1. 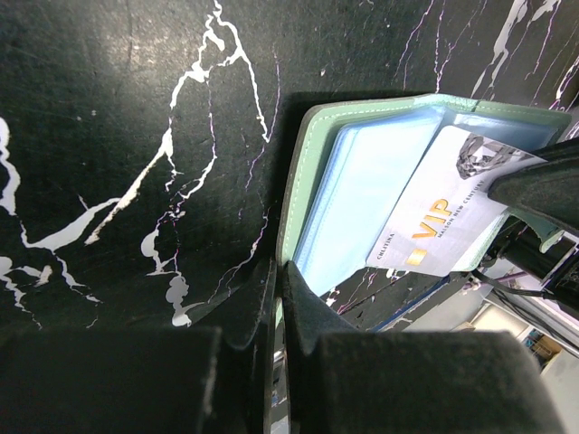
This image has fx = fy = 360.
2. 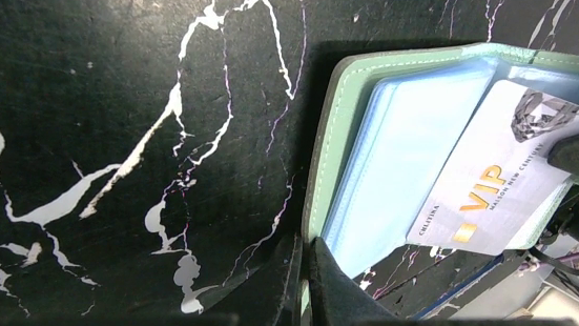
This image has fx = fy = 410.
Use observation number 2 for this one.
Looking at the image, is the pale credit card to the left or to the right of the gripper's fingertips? right
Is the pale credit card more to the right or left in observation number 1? right
